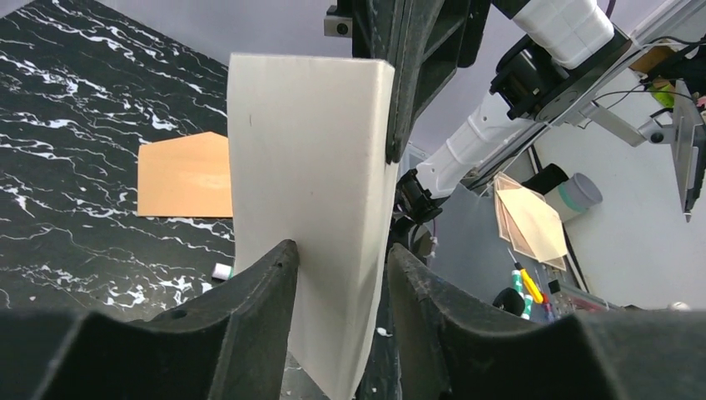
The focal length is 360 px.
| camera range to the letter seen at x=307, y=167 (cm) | 13.7 |
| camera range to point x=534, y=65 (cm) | 44.2 |
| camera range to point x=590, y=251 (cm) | 234.3 |
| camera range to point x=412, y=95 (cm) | 12.4 |
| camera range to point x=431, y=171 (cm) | 59.9 |
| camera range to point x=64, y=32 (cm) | 62.3 |
